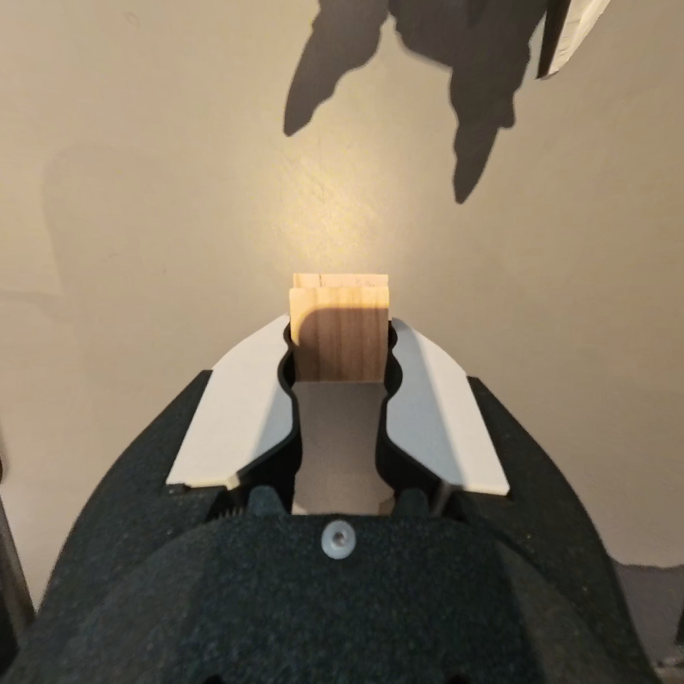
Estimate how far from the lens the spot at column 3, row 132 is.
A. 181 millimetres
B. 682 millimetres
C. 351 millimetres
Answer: A
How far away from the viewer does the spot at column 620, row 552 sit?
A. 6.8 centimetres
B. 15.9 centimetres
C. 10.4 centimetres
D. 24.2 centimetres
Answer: D
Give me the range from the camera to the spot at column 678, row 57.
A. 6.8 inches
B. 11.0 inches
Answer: A
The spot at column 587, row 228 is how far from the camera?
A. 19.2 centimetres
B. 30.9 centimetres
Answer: A
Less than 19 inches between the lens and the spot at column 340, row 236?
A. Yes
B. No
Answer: A
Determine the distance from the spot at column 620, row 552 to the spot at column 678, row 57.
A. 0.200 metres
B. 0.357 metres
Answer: B
